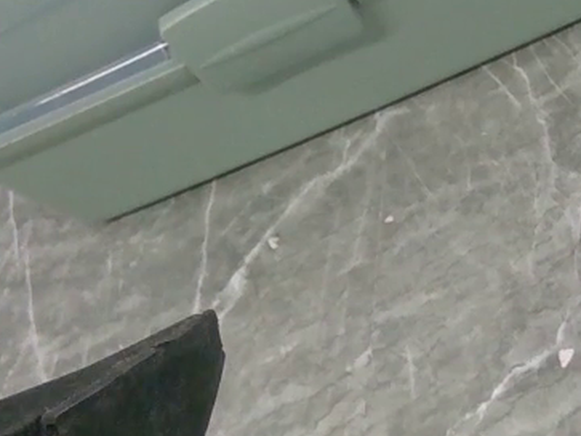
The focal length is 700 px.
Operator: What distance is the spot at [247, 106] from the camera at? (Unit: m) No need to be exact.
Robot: 0.42 m
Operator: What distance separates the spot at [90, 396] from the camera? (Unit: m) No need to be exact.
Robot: 0.11 m
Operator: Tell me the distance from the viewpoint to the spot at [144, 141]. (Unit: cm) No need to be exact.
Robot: 44 cm
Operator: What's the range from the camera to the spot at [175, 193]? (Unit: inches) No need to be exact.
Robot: 20 in
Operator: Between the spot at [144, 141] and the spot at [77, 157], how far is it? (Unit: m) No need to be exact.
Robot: 0.04 m
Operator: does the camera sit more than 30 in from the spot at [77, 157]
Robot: no
